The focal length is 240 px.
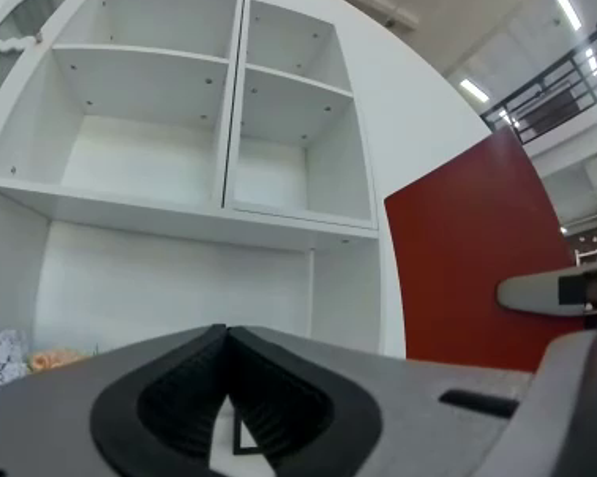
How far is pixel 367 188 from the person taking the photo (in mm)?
468

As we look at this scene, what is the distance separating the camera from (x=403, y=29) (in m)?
3.88

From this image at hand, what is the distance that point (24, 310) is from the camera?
29.0 centimetres

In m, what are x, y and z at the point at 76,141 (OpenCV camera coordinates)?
(-0.576, -0.256, 0.421)

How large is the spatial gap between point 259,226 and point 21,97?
51.1cm

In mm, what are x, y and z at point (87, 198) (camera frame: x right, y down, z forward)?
(-297, -53, 250)

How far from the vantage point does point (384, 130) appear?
935mm

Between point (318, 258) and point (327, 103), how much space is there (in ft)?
1.26

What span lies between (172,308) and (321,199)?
45.1 centimetres

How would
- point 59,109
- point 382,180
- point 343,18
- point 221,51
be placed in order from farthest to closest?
point 343,18 > point 382,180 > point 221,51 > point 59,109

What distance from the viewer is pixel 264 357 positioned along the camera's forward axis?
3.37 inches

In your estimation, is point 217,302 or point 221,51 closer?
point 217,302

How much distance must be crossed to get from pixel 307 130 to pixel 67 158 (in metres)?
0.66

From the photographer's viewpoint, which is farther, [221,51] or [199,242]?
[221,51]

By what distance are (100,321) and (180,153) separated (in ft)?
1.54

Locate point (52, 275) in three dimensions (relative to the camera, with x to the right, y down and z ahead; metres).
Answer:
(-0.550, 0.106, 0.363)

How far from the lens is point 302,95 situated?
0.50m

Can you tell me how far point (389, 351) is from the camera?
0.74m

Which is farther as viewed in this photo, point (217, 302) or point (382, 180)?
point (382, 180)

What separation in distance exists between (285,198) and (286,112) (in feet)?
0.75

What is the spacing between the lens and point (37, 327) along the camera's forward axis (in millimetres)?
326

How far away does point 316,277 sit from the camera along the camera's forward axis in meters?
0.64

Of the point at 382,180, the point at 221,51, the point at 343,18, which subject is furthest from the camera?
the point at 343,18
